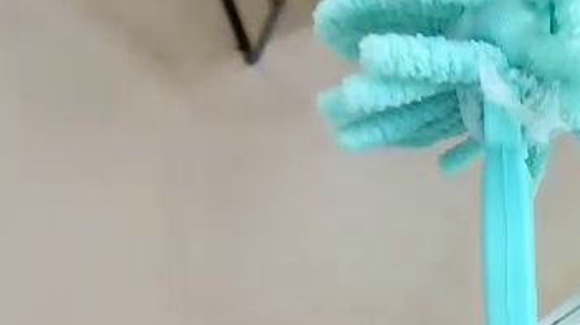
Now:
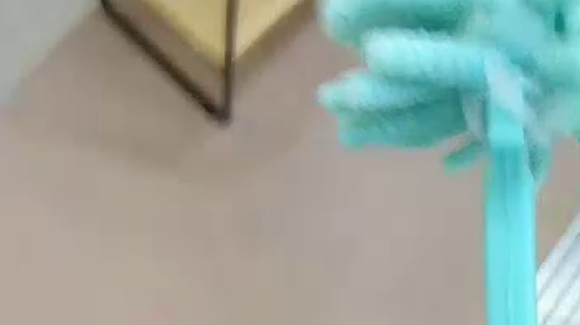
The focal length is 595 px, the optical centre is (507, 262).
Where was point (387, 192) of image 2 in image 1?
[384, 200]
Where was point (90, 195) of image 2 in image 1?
[86, 72]
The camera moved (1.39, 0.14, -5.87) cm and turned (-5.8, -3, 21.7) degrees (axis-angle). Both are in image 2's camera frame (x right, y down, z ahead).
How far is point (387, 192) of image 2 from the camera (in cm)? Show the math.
In image 1: (384, 200)
Lens distortion: small
With the camera's turn undone = (384, 200) rotated by (5.8, 3, -21.7) degrees = (389, 185)
Disparity in y = 185 - 192 = -7 px, too small to triangulate
Depth: about 64.3 cm
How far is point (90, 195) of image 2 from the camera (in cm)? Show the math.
In image 1: (86, 72)
Lens distortion: too large to triangulate
Depth: about 49.7 cm
